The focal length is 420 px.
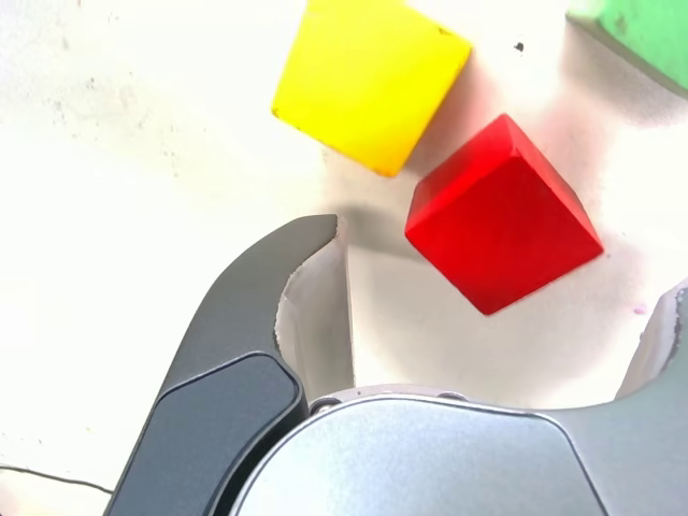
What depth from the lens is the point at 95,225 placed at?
0.21 metres

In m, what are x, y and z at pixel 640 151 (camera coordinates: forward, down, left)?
(0.135, -0.035, -0.098)

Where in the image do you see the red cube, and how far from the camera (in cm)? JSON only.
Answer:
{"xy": [503, 213], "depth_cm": 11.5}

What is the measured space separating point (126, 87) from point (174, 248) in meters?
0.08

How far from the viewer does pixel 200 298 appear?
8.80 inches

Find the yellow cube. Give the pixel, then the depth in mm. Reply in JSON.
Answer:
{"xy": [372, 80], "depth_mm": 107}

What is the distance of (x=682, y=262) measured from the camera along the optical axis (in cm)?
15.2

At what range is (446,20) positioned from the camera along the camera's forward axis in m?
0.13

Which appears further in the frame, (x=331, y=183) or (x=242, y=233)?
(x=242, y=233)

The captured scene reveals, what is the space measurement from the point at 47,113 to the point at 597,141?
0.723 feet

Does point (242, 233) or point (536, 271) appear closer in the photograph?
point (536, 271)

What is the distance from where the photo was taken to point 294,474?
0.05 m

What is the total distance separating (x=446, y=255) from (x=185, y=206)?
12.5cm

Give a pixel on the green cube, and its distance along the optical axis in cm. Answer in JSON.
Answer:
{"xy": [634, 32], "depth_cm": 9.0}

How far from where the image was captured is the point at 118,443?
0.34 m

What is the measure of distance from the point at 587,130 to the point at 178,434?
0.475 feet

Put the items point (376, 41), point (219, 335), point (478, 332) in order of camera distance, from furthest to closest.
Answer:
1. point (478, 332)
2. point (376, 41)
3. point (219, 335)

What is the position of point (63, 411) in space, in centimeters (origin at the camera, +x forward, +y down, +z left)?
(33.6, 12.4, 22.4)

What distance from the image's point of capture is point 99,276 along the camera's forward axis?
0.770 ft

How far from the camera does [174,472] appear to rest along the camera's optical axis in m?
0.06
